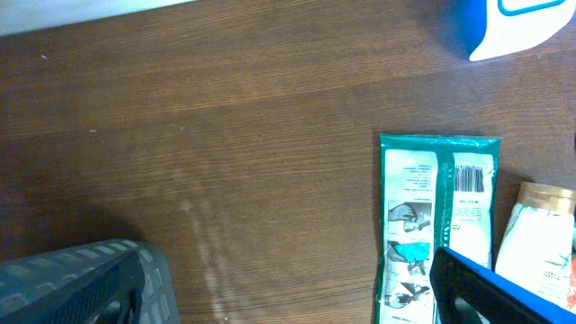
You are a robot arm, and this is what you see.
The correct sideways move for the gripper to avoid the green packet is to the left.
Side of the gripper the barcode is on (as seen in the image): right
